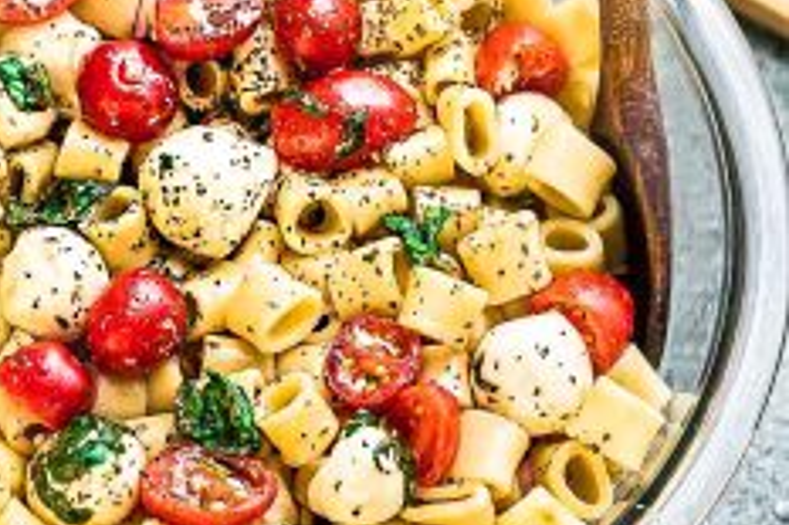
distance camera to the pasta salad: 85.2 centimeters
Distance (the halved cherry tomato at pixel (343,120), the mozzarella ball at pixel (208,187)): 3.4 centimeters
the halved cherry tomato at pixel (343,120) distance from lens: 84.6 centimeters
camera-to-mozzarella ball at pixel (208,187) distance: 83.7 centimeters
point (506,113) observed depth: 85.2 centimeters
